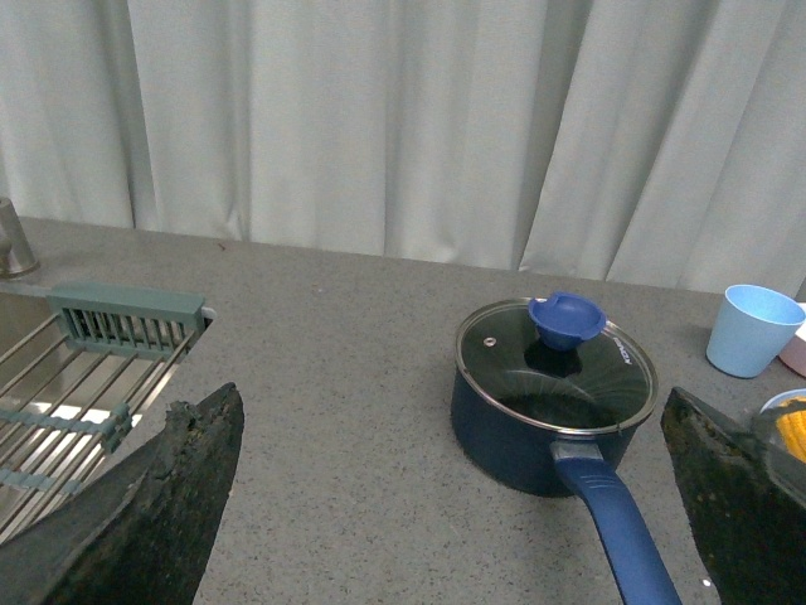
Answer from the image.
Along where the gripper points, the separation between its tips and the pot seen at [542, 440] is 7.5 in.
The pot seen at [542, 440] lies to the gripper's right.
